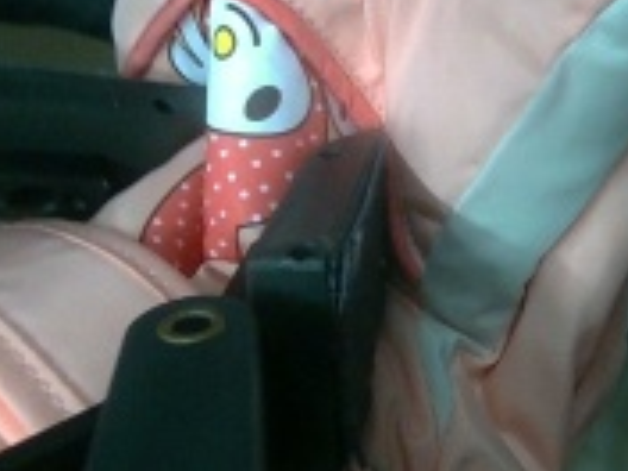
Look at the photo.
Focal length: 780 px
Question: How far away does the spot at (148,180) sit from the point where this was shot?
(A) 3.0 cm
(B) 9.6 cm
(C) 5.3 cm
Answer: (B) 9.6 cm

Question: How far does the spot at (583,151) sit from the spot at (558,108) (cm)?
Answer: 0.7 cm

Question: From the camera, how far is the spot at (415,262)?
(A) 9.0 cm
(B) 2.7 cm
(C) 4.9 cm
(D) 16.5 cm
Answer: (A) 9.0 cm

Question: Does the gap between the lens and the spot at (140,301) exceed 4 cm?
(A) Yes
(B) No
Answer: (A) Yes

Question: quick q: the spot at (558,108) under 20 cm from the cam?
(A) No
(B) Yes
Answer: (B) Yes

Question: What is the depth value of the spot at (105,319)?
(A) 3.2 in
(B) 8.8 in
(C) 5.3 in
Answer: (A) 3.2 in

